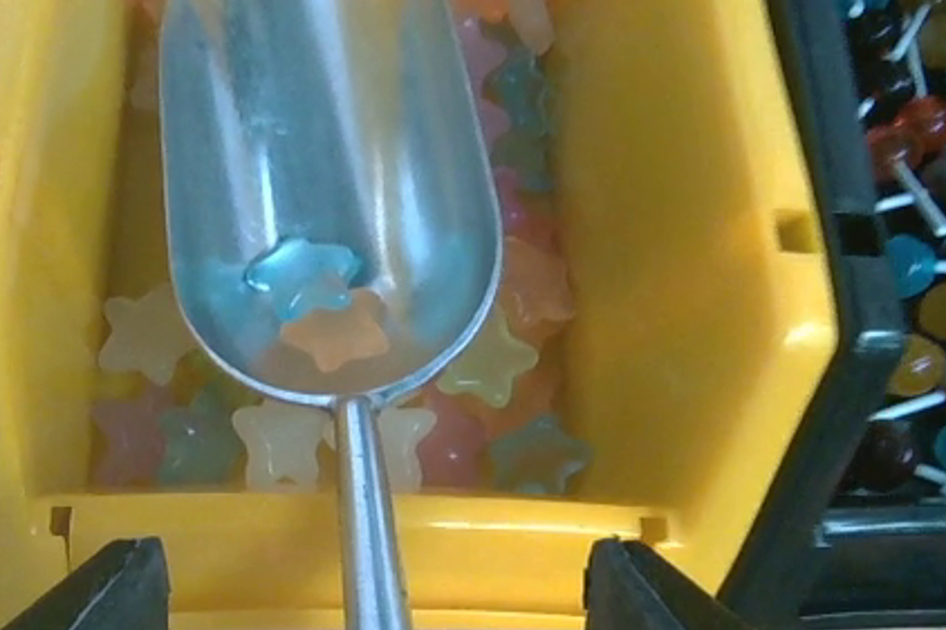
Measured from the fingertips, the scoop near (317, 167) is 0.09 meters away.
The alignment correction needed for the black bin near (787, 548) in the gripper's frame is 0.07 meters right and 0.03 meters down.
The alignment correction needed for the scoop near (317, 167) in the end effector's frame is 0.01 meters left and 0.02 meters up.
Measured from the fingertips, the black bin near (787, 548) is 0.08 meters away.
